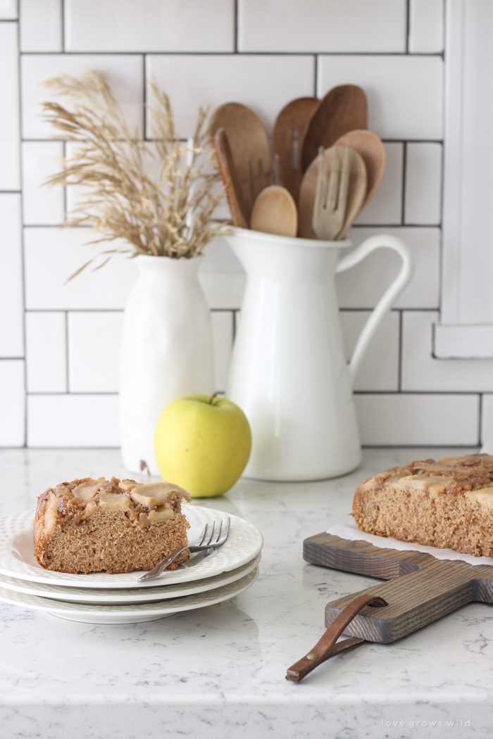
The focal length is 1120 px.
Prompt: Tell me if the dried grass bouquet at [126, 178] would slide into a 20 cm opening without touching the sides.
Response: Yes.

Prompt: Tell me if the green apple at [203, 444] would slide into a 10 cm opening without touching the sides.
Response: Yes.

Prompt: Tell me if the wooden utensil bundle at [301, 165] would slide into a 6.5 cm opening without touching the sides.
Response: No.

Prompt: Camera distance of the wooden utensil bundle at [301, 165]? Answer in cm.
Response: About 110.7 cm.

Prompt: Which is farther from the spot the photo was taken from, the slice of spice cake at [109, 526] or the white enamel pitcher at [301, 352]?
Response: The white enamel pitcher.

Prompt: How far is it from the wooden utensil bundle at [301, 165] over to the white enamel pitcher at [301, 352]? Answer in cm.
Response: About 20.2 cm.

